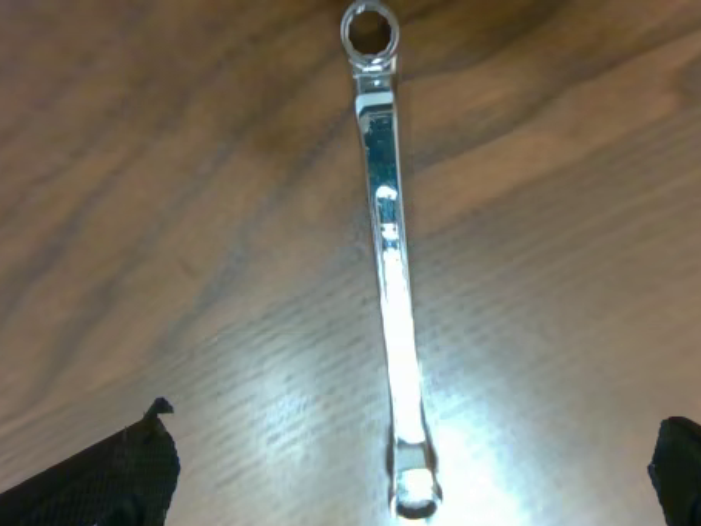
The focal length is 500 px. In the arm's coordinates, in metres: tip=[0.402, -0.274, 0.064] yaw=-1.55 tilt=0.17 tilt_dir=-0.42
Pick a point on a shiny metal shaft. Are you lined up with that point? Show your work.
Shiny metal shaft: pixel (416, 492)
Going straight down, the gripper lands at: (395, 327)
Error right in the image: about 0.008 m
Error up in the image: about -0.066 m
Image right, in the arm's axes = (cos(yaw), sin(yaw)) = (cos(-1.55), sin(-1.55)) = (0.021, -1.000)
Image up, in the arm's axes = (-sin(yaw), cos(yaw)) = (1.000, 0.021)
Move = error right * image right + error up * image up = 0.008 * (0.021, -1.000) + (-0.066) * (1.000, 0.021) = (-0.066, -0.009) m
Target = tip + move = (0.402, -0.274) + (-0.066, -0.009) = (0.336, -0.283) m
Distance to move = sqrt((-0.066)^2 + (-0.009)^2) = 0.067 m
Lined up (within 0.02 m)? 0.067 >= 0.02, so no
